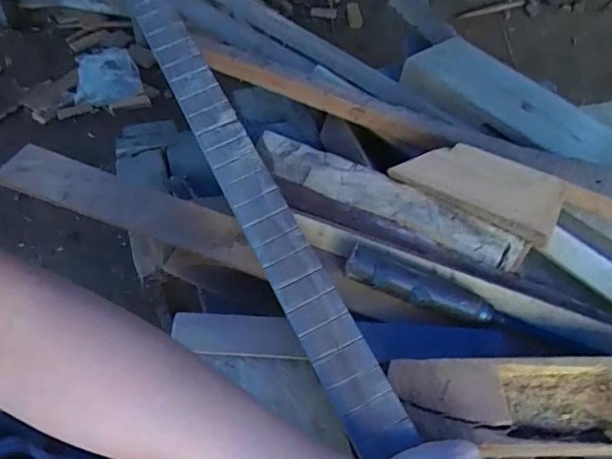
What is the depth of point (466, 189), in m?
0.447
